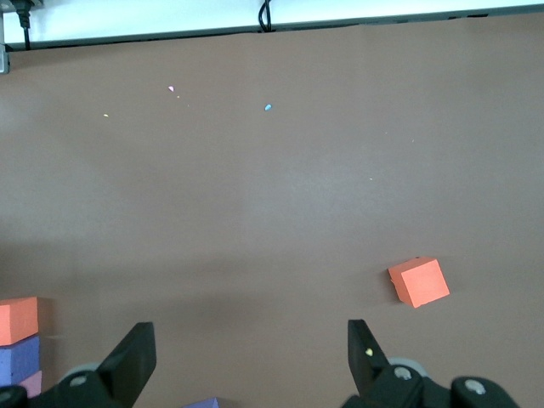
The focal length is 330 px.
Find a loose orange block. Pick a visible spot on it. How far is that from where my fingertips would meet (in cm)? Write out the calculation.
Where the fingertips would meet: at (252, 325), depth ≈ 16.4 cm
Loose orange block: at (419, 281), depth ≈ 51.2 cm
Ahead = object depth − fingertip depth = 51.2 − 16.4 = 34.8 cm
Right of the fingertips ≈ 23.8 cm
Down from the fingertips ≈ 6.0 cm
Distance = √(ahead² + right² + down²) = √(34.8² + 23.8² + 6.0²) = 42.6 cm
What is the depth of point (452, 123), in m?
0.584
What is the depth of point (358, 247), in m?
0.574
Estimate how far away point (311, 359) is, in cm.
56.5
